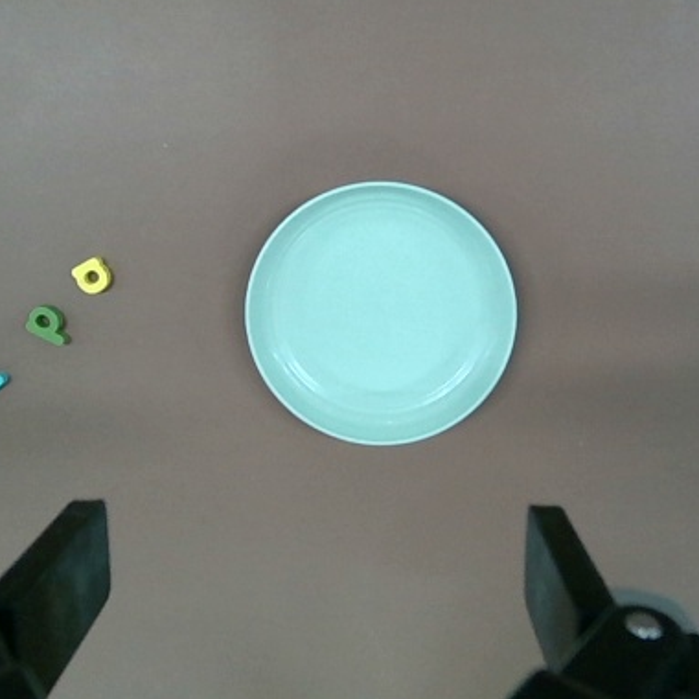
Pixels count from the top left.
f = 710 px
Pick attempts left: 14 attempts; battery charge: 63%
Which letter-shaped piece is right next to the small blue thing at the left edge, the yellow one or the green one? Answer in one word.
Green

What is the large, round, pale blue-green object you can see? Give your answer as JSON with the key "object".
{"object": "plate"}

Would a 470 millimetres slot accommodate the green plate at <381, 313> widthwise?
Yes

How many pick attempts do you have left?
I have 14 pick attempts left.

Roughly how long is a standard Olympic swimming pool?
50 metres

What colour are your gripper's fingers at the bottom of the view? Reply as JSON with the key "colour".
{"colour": "black"}

